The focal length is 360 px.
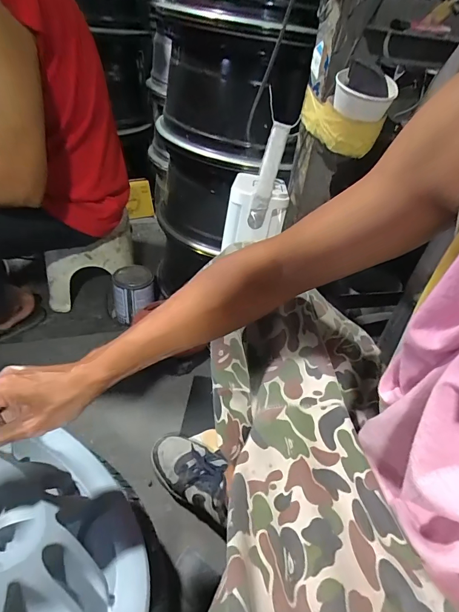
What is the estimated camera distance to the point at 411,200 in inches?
10.43

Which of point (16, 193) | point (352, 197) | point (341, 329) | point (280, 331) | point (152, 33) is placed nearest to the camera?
point (352, 197)

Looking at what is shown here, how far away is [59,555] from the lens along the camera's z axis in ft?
1.208

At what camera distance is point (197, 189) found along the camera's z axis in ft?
2.915

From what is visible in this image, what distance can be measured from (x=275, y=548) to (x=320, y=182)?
541mm

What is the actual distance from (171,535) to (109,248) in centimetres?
68.4

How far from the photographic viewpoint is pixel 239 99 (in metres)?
0.819

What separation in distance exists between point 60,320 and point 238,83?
2.442 feet

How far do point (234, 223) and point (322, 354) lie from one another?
291 millimetres

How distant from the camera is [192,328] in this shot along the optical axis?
0.404 m

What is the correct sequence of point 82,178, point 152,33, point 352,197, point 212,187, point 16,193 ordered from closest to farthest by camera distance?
point 352,197 → point 16,193 → point 82,178 → point 212,187 → point 152,33

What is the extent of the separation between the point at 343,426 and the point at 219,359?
23.0 cm

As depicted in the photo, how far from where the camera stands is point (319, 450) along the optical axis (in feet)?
1.182

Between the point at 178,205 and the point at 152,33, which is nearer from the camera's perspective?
the point at 178,205

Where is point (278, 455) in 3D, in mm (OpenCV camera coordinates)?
(49, 148, 360)

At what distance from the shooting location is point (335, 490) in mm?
334

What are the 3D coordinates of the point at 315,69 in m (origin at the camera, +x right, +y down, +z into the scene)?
(0.128, -0.354, 0.546)

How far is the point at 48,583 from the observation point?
0.324 metres

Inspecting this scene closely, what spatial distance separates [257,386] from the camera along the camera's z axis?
440 mm

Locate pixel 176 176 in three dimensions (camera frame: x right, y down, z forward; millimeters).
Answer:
(-129, -314, 885)

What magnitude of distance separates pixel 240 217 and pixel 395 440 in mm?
418

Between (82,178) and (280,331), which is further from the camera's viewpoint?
(82,178)

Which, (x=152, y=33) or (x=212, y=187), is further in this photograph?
(x=152, y=33)
